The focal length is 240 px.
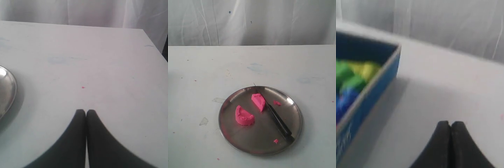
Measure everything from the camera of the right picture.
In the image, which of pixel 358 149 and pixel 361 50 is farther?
pixel 361 50

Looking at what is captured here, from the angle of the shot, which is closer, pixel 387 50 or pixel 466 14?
pixel 387 50

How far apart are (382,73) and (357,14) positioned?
23.85 inches

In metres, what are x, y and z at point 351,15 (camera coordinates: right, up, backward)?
(-0.266, 0.269, -0.978)

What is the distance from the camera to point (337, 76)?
50.1cm

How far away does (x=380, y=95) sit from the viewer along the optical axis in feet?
1.600

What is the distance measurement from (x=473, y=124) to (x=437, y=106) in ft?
0.286

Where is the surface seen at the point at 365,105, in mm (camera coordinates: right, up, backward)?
(-85, -34, -399)

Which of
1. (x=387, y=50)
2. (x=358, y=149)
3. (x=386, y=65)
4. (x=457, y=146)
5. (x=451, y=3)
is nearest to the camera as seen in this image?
(x=457, y=146)

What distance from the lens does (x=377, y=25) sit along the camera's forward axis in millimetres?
975

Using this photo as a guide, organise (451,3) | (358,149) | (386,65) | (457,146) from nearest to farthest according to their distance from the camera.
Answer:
(457,146), (358,149), (386,65), (451,3)

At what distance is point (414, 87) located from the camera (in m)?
0.573

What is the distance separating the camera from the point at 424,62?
697 mm

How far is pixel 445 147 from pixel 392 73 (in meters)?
0.456

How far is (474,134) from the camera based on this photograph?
1.529 ft

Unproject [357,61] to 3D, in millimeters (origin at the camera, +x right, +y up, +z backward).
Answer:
(-148, 54, -598)

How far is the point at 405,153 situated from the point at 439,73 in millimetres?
302

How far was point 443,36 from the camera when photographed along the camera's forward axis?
0.924 meters

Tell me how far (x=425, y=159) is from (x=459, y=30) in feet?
2.805

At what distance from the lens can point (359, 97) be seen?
0.368m

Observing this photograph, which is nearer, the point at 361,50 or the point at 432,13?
the point at 361,50

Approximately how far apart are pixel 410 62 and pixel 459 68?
0.490 ft

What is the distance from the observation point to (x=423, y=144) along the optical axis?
42.3 cm
